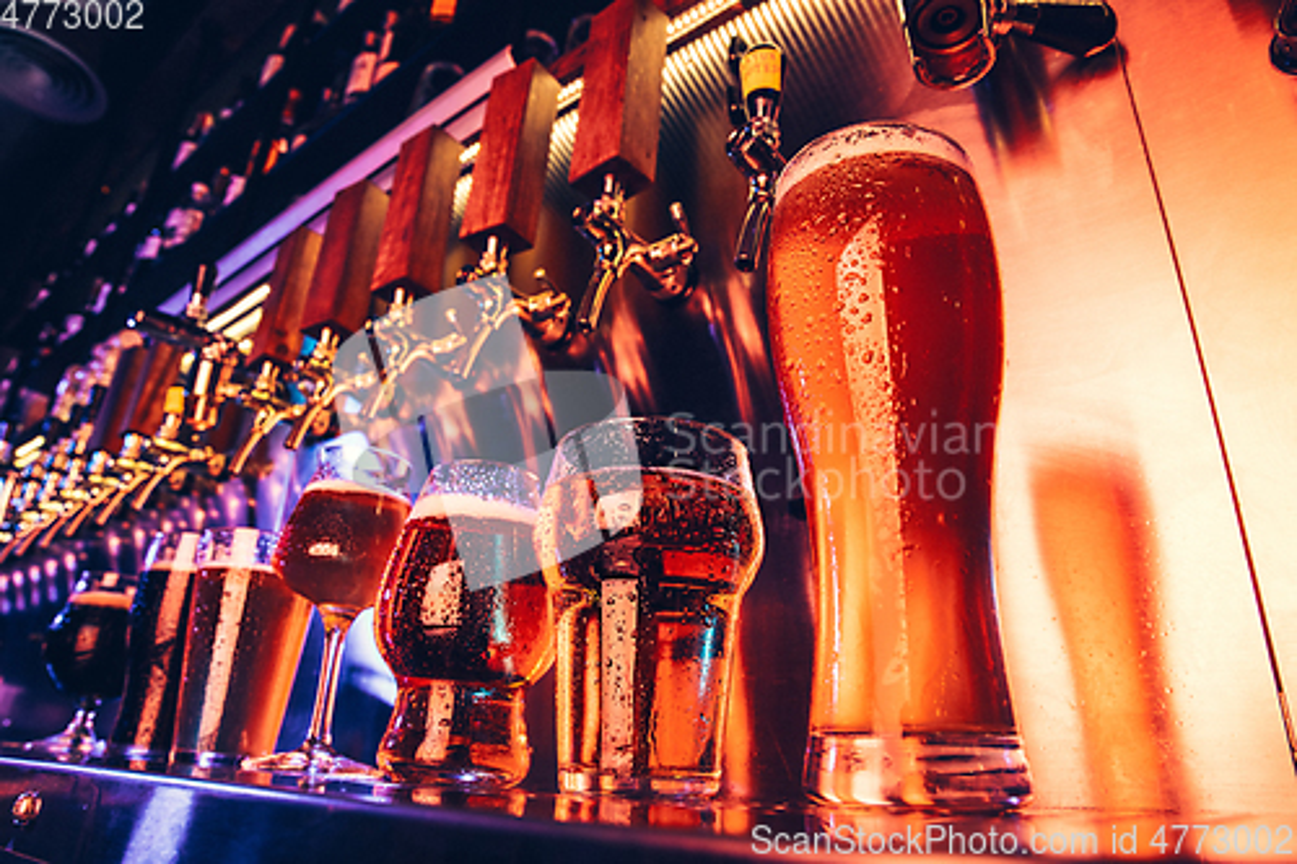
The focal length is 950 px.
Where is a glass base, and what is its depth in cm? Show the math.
Pixel: (919, 771)
Opposite edges: (808, 766), (1031, 777)
Apparent size = √((1031 − 808)² + (777 − 766)²) = 223 px
True size ≈ 6.6 cm
Depth = focal length × true size ÷ apparent size = 950 × 6.6 ÷ 223 = 28.1 cm
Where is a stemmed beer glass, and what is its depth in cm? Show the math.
Pixel: (338, 579)
Opposite edges: (309, 777), (359, 452)
Apparent size = √((359 − 309)² + (777 − 452)²) = 329 px
True size ≈ 17.7 cm
Depth = focal length × true size ÷ apparent size = 950 × 17.7 ÷ 329 = 51.1 cm
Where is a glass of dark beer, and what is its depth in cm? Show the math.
Pixel: (898, 463)
Opposite edges: (872, 125), (919, 805)
Apparent size = √((919 − 872)² + (805 − 125)²) = 682 px
True size ≈ 23.0 cm
Depth = focal length × true size ÷ apparent size = 950 × 23.0 ÷ 682 = 32.0 cm
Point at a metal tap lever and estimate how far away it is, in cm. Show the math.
Pixel: (756, 141)
Opposite edges: (750, 271), (758, 45)
Apparent size = √((758 − 750)² + (271 − 45)²) = 226 px
True size ≈ 11.4 cm
Depth = focal length × true size ÷ apparent size = 950 × 11.4 ÷ 226 = 47.9 cm
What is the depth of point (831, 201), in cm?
34.6
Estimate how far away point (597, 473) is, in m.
0.376
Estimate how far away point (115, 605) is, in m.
0.753
